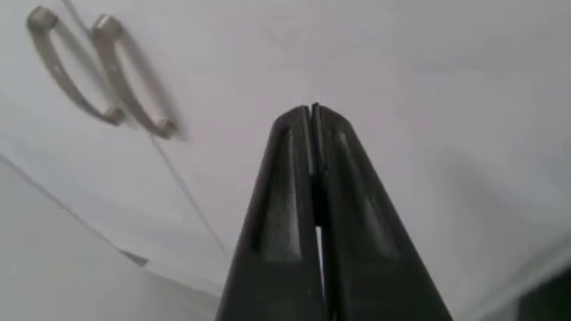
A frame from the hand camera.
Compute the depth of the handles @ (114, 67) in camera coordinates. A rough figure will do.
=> Along the camera's viewing axis, the handles @ (114, 67) is 26 cm out.
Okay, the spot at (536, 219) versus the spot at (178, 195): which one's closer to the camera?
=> The spot at (536, 219) and the spot at (178, 195) differ in depth, and the closer of them is the spot at (536, 219).
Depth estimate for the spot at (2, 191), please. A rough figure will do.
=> The spot at (2, 191) has a depth from the camera of 113 cm.
